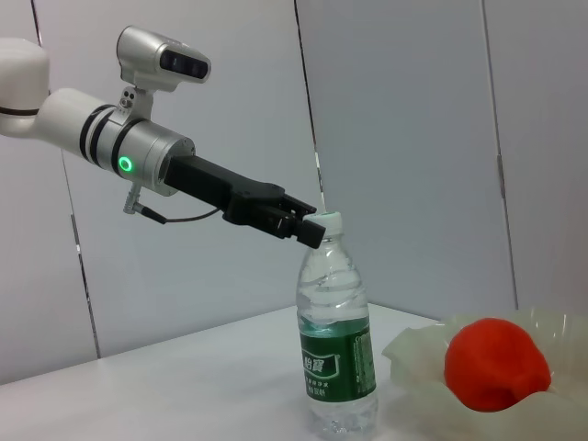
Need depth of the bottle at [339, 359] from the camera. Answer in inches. about 17.4 inches
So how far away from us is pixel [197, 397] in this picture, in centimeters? about 60.7 centimeters
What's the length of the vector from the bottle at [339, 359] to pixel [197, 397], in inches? about 9.1 inches
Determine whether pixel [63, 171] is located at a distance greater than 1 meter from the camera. no
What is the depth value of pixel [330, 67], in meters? about 0.885 meters
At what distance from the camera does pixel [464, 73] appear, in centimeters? about 63.9 centimeters
